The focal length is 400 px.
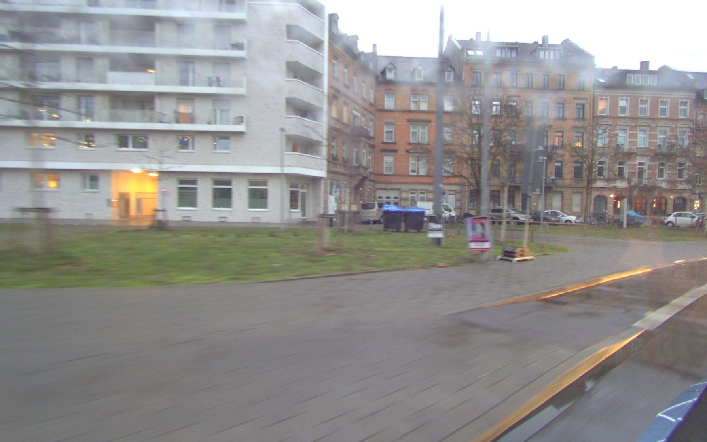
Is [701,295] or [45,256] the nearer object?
[701,295]

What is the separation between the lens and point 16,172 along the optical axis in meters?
30.8

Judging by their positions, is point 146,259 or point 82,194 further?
point 82,194

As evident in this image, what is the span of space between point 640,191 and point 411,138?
28154 mm

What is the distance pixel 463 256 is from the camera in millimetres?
11621

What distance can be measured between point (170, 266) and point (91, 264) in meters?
1.54

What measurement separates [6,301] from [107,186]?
30.1m

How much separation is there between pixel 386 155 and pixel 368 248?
114ft

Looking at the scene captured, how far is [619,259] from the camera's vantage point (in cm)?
1282

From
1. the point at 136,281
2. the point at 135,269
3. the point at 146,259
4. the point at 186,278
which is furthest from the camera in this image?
the point at 146,259

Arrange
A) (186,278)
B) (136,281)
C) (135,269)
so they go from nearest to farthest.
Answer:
(136,281) < (186,278) < (135,269)

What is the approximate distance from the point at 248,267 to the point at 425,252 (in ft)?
19.5

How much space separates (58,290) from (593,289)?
9.49 m

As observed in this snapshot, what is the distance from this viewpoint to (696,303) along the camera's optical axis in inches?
275

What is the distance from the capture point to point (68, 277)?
22.7ft

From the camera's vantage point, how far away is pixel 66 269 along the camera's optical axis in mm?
7498

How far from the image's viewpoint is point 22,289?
5.74m

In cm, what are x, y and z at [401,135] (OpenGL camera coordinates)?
(559, 963, -4693)

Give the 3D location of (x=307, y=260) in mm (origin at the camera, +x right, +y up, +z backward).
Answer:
(-1115, -903, -9638)

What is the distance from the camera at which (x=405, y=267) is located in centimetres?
921

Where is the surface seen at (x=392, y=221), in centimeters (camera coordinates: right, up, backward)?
(227, -3, -2367)

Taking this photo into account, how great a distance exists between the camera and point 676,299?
23.7ft
